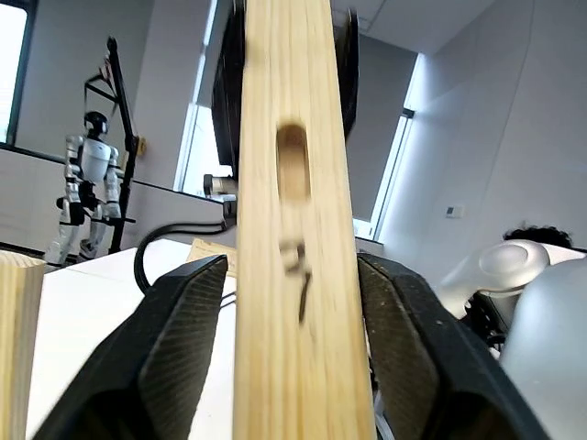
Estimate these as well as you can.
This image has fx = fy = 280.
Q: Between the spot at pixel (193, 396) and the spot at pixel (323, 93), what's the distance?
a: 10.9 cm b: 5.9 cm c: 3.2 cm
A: a
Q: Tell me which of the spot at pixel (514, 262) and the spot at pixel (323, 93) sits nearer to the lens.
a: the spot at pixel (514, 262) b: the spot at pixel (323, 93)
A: b
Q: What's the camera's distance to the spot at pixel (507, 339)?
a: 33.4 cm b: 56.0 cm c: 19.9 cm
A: c
